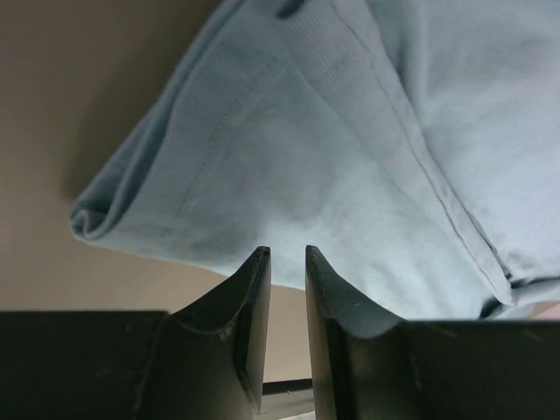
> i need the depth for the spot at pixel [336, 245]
Close to 0.18 meters.
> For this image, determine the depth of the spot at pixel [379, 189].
Somewhere near 0.16 meters.
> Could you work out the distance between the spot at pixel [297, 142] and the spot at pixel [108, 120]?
I'd say 0.06 meters.
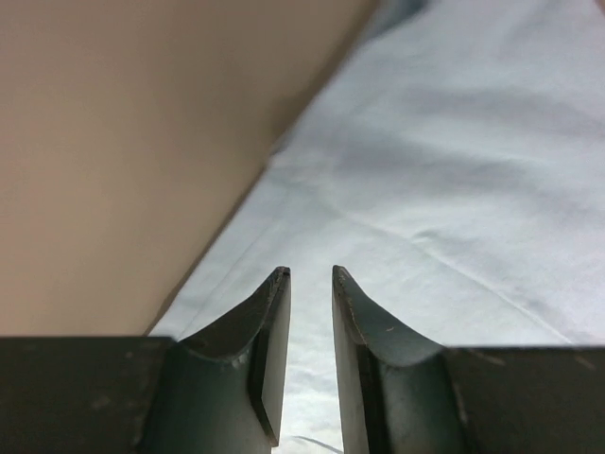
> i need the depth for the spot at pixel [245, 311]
Close to 0.10 meters.
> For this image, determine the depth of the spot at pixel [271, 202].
Somewhere near 0.18 meters.
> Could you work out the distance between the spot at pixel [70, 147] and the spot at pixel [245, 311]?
I'd say 0.12 meters.
